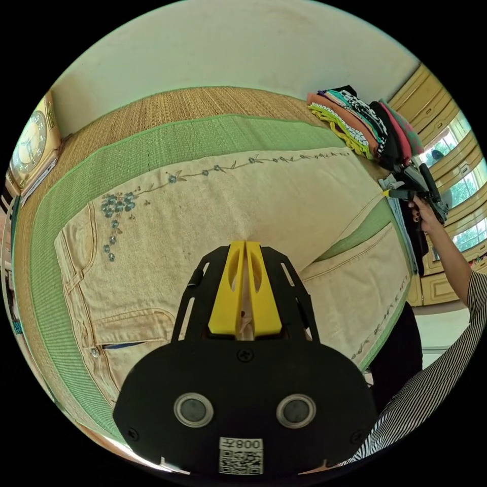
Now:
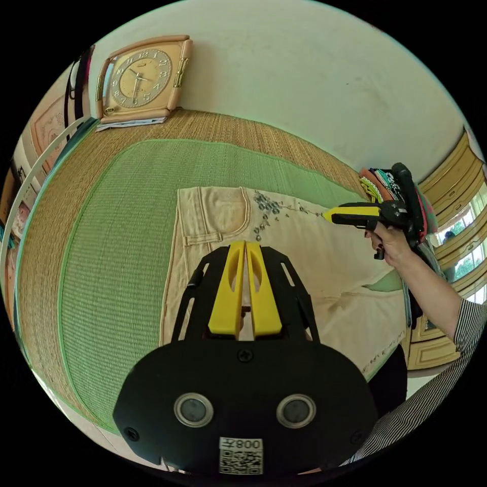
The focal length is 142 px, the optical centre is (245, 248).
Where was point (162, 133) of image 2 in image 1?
[54, 177]
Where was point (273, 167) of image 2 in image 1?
[146, 141]
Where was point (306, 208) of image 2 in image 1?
[180, 175]
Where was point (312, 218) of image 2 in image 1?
[193, 184]
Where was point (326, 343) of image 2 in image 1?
hidden
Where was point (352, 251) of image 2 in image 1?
[293, 205]
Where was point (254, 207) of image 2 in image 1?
[100, 219]
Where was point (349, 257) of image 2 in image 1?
[286, 220]
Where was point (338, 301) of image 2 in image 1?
hidden
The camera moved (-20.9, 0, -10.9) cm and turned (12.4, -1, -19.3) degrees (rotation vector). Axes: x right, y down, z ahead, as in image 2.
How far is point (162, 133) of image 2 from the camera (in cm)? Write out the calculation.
Match in image 1: (54, 177)
Lens distortion: too large to triangulate
Estimated depth ≈ 30.1 cm
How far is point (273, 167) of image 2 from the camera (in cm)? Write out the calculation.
Match in image 1: (146, 141)
Lens distortion: too large to triangulate
Estimated depth ≈ 37.0 cm
